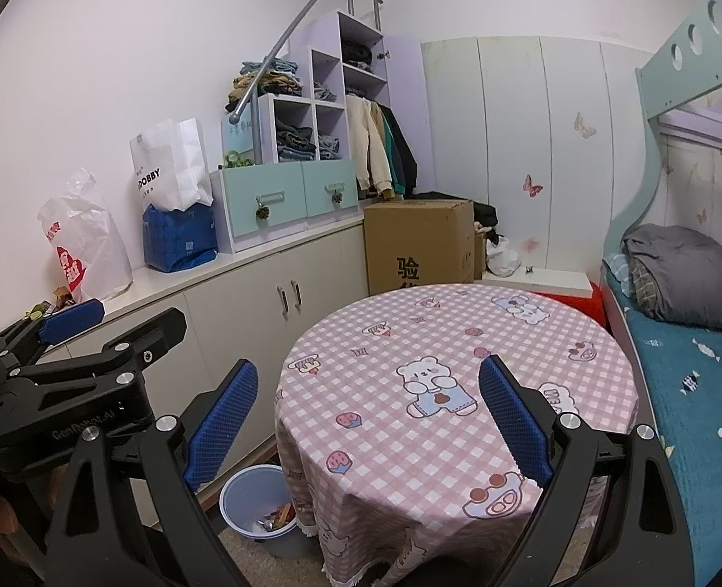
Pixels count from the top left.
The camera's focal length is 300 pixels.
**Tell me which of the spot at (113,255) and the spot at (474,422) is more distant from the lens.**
the spot at (113,255)

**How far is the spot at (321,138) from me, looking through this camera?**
1.37 meters

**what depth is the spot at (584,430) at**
0.06 meters

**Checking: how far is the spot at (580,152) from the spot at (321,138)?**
1.46 meters

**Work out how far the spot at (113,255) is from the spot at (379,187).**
1.24 meters

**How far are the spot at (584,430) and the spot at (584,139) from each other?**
1.89 meters

